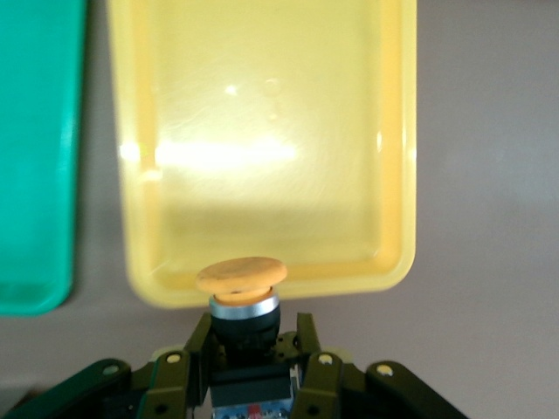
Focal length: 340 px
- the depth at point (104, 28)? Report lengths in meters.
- 0.295 m
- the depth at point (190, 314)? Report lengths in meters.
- 0.328 m
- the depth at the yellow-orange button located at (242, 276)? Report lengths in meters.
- 0.138 m
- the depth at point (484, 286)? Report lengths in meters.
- 0.376 m
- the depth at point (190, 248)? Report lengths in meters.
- 0.322 m
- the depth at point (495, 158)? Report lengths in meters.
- 0.365 m
